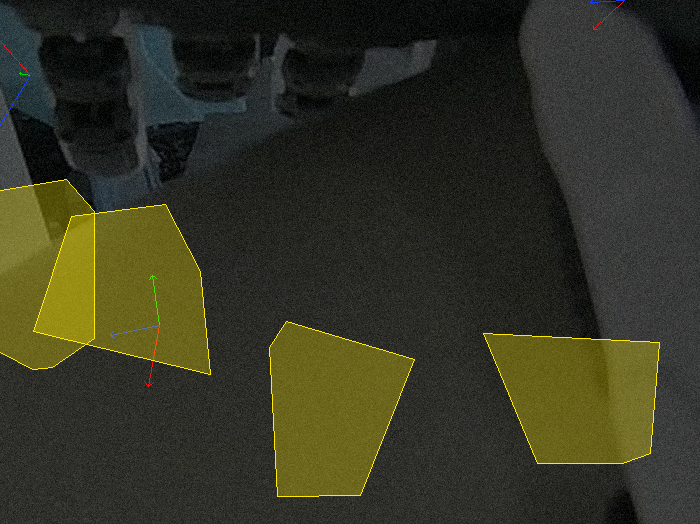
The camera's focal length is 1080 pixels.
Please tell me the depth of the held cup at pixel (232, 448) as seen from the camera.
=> Roughly 11.0 centimeters.
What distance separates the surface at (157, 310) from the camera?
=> Roughly 11.5 centimeters.
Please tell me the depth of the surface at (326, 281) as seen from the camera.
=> Roughly 11.0 centimeters.
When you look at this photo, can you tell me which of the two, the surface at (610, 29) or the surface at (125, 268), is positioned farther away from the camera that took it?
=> The surface at (125, 268).
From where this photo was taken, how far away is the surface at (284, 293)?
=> Roughly 11.1 centimeters.
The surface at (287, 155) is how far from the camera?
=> Roughly 12.1 centimeters.
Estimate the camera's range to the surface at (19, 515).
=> Roughly 11.8 centimeters.
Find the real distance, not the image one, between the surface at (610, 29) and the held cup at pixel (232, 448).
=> Roughly 5.6 centimeters.
